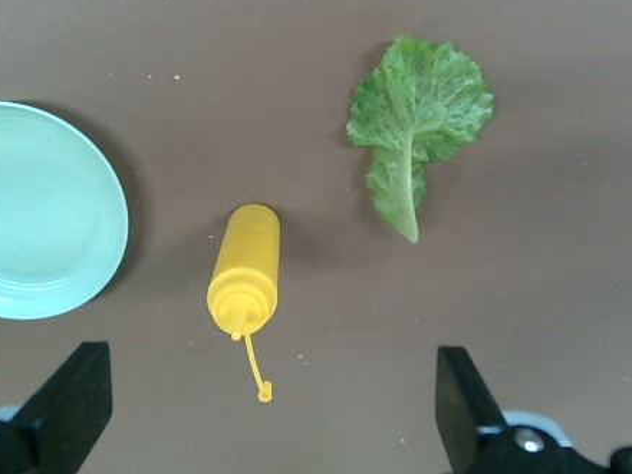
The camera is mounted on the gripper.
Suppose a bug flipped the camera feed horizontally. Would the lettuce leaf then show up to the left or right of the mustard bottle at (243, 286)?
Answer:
left
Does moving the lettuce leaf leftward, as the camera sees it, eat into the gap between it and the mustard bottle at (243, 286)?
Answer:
yes
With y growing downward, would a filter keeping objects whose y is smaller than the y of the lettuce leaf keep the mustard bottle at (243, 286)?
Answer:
no
